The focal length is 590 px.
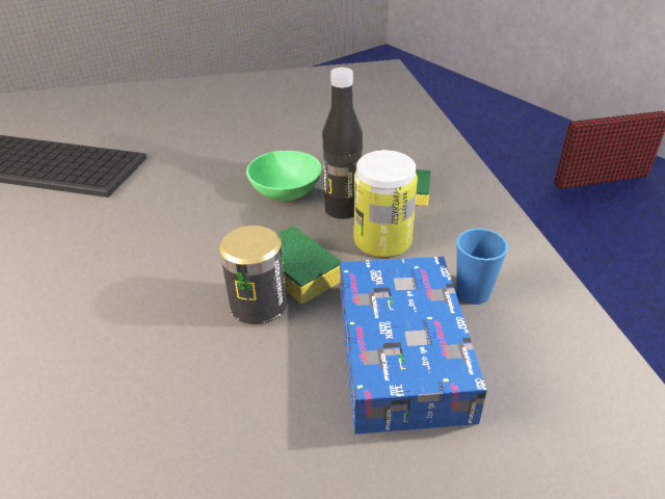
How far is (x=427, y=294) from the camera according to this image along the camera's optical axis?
710 millimetres

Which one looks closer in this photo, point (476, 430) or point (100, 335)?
point (476, 430)

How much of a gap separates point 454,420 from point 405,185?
31.9 cm

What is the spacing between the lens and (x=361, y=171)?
79.4 centimetres

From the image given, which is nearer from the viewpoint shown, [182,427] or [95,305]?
[182,427]

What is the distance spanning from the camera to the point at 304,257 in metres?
0.806

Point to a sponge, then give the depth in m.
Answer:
(307, 265), 0.792 m

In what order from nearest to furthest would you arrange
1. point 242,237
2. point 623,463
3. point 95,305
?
point 623,463
point 242,237
point 95,305

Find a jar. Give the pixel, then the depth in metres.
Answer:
[384,203], 0.794 metres

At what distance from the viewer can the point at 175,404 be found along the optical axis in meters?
0.669

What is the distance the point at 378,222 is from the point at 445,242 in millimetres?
130

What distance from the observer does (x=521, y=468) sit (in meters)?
0.594

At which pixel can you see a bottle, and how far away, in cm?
(341, 147), 85.5 cm

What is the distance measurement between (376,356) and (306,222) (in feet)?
1.132

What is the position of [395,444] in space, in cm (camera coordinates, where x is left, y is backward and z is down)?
(-6.7, -62.1, 20.7)

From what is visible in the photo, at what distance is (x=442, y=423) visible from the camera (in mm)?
630

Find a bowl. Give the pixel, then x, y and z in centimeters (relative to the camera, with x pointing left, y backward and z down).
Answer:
(284,174), at (8.3, -102.6, -13.1)

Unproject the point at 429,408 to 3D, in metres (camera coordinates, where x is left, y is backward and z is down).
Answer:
(-0.102, -0.611, 0.166)

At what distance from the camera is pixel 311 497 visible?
57.9 cm

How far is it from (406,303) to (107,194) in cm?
56.3

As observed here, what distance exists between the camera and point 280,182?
101.6 cm
